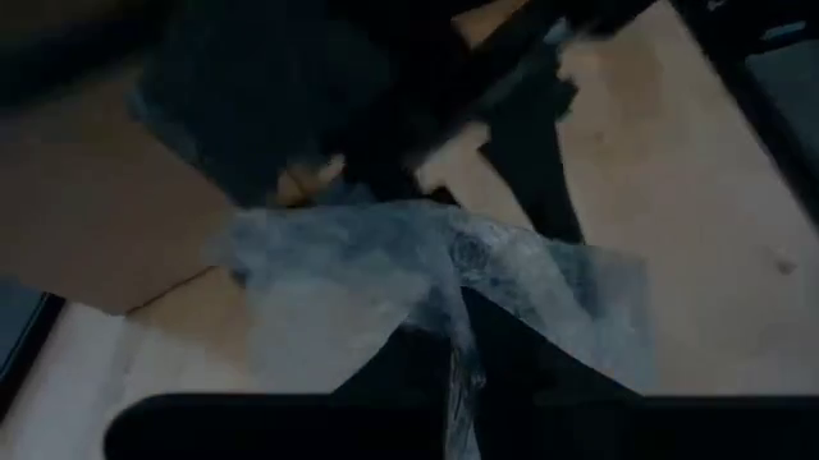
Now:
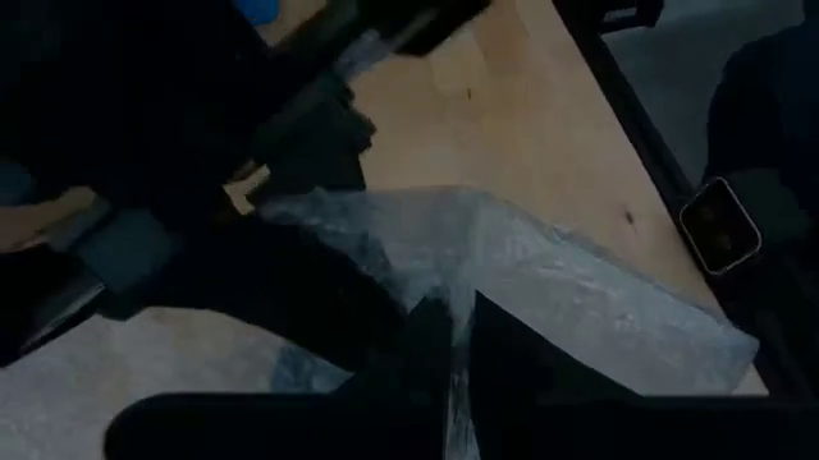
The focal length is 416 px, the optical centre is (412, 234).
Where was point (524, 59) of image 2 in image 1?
[659, 100]
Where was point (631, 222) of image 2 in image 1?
[785, 273]
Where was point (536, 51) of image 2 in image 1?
[674, 91]
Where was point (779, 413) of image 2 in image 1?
on the gripper
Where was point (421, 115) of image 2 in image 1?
hidden
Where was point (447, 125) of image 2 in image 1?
[576, 169]
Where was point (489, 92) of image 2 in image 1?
[621, 135]
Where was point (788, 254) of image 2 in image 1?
out of view
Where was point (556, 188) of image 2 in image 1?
[693, 234]
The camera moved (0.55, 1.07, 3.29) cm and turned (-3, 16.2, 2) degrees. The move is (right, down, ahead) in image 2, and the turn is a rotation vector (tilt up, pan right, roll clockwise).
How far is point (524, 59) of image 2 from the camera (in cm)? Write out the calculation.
Same point in image 1: (659, 100)
Lens distortion: small
Corrected for the turn = (659, 100) rotated by (3, -16.2, -2) degrees = (518, 86)
Disparity in y = 86 - 59 = 27 px
Pixels from centre = 86 - 234 = -148 px
Depth = (focal length × move down - pixels from centre × move ahead) / disparity = (416 × 1.07 - (-148) × 3.29) / 27 = (445.12 - (-486.92)) / 27 = 932.04 / 27 = 34.5 cm
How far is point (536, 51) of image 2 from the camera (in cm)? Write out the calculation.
Same point in image 1: (674, 91)
Lens distortion: small
Corrected for the turn = (674, 91) rotated by (3, -16.2, -2) degrees = (530, 79)
Disparity in y = 79 - 51 = 28 px
Pixels from centre = 79 - 234 = -155 px
Depth = (focal length × move down - pixels from centre × move ahead) / disparity = (416 × 1.07 - (-155) × 3.29) / 28 = (445.12 - (-509.95)) / 28 = 955.07 / 28 = 34.1 cm
